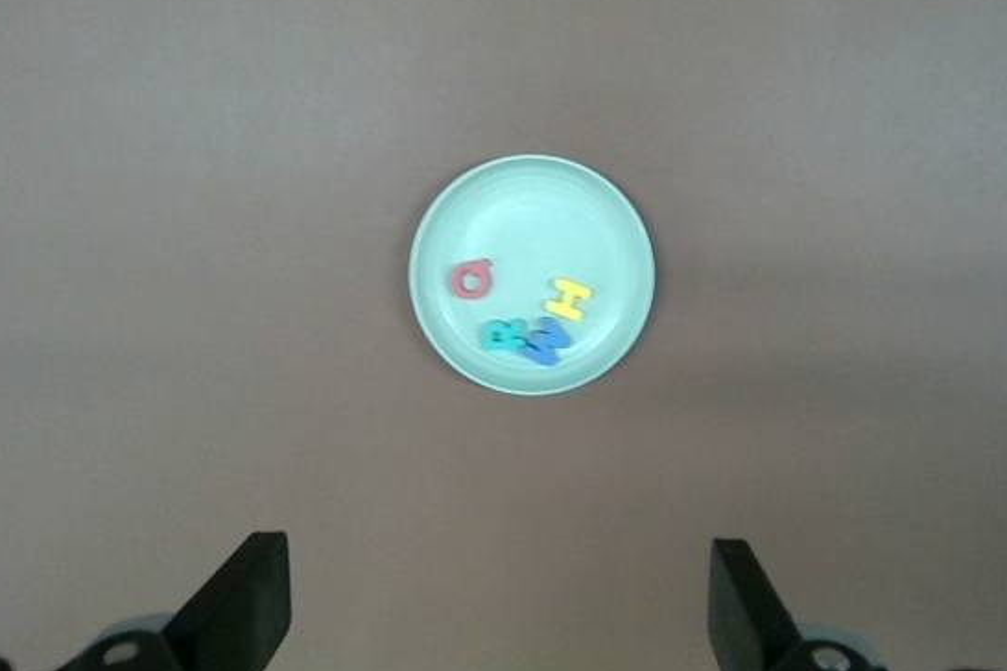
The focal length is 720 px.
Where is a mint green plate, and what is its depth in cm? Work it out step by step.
Pixel: (546, 222)
Edges: (410, 274), (653, 274)
Apparent size = 653 - 410 = 243 px
Real size: about 20.1 cm
Depth = focal length * real size / apparent size = 720 * 20.1 / 243 = 59.6 cm
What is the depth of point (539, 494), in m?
0.650
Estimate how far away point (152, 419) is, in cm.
62.3
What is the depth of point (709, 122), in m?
0.596
